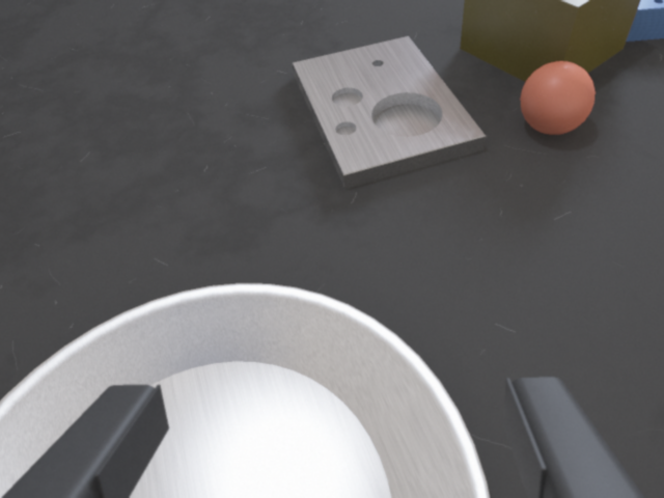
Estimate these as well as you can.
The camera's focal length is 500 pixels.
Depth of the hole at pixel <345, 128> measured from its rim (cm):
0.4
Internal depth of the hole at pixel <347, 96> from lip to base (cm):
0.4
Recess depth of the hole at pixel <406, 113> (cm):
0.9
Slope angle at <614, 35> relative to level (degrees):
90
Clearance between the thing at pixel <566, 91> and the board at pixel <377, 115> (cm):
2.9
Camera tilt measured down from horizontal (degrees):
51
